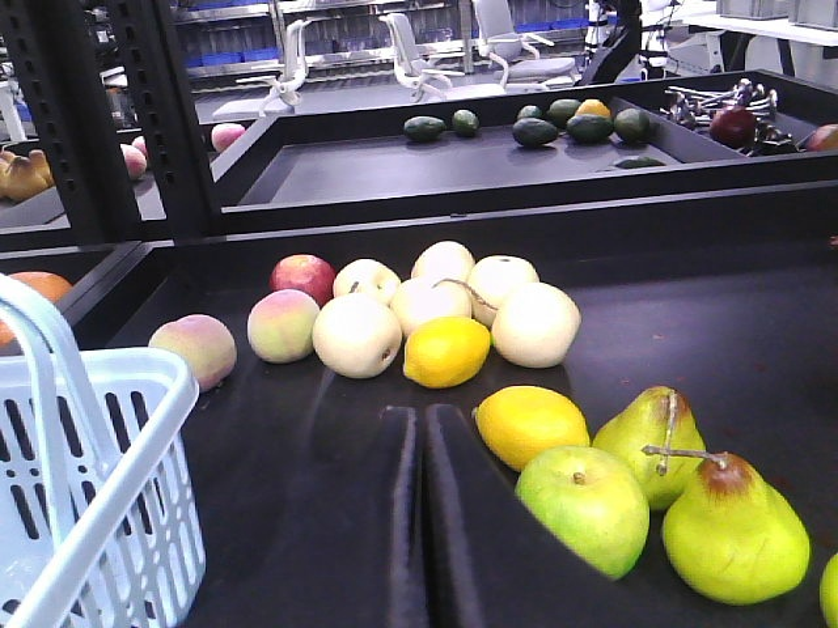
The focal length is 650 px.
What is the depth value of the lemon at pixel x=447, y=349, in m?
0.588 meters.

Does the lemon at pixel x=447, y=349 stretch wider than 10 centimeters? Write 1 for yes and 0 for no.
0

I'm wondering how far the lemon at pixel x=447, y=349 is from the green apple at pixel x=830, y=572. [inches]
12.7 inches.

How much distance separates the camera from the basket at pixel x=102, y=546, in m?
0.274 meters.

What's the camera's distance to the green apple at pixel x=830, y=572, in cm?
35.2 centimeters.

